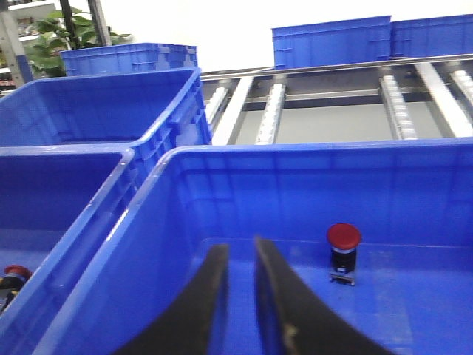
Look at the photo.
(1) does the red button near (344, 237) fall within 250 mm of gripper tips
Options: Yes | No
Solution: No
(2) Is the box near (295, 159) left or right of the robot hand?
Options: left | right
Solution: right
(3) Distance of the box near (295, 159) from the lens?
Options: 449 mm | 1319 mm | 769 mm | 262 mm
Solution: 449 mm
